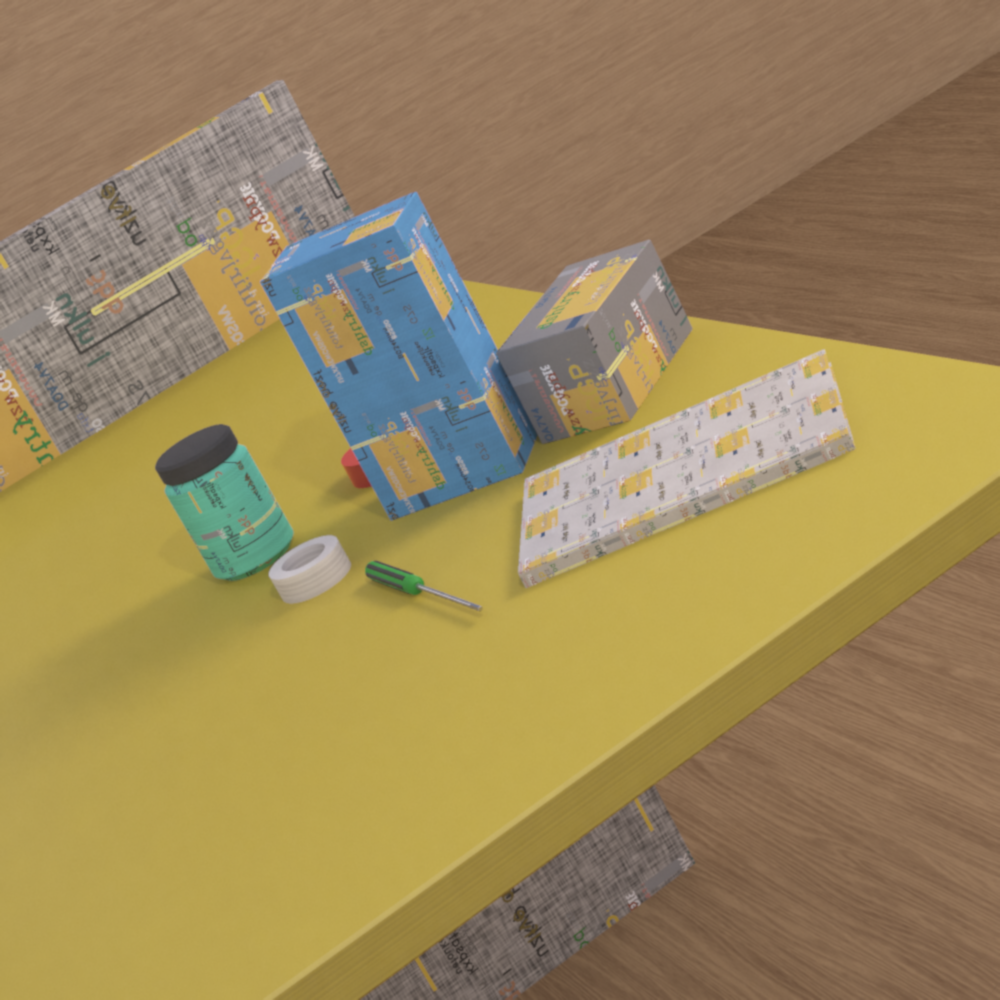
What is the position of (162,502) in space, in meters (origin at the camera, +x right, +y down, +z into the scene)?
(-0.270, 0.002, 1.760)

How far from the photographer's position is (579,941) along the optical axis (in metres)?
2.359

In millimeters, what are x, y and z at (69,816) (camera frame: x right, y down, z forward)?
(-253, 186, 1290)

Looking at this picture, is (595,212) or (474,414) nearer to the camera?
(474,414)

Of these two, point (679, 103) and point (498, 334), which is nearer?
point (498, 334)

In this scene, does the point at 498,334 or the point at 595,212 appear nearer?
the point at 498,334

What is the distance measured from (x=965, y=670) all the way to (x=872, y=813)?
0.254 m

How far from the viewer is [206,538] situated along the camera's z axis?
4.913 ft

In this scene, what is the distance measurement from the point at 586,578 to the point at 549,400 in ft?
0.759

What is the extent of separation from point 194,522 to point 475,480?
0.652 ft

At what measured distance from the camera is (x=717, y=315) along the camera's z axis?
3.952 m

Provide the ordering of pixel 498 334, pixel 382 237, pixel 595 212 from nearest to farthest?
pixel 382 237 < pixel 498 334 < pixel 595 212

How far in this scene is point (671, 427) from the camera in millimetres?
1360

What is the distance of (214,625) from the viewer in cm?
145.8

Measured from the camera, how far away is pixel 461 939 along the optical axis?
2.300 metres

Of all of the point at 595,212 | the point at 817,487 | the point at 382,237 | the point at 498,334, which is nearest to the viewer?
the point at 817,487

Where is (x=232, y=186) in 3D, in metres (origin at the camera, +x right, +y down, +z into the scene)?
(-0.253, -0.296, 2.074)

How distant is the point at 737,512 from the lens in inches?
48.43

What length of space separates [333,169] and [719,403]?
2.862 m

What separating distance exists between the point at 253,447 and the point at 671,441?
1.746 ft

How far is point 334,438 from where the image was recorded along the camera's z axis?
1697mm

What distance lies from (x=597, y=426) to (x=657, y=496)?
0.179 metres

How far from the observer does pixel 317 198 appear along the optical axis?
2.110 m
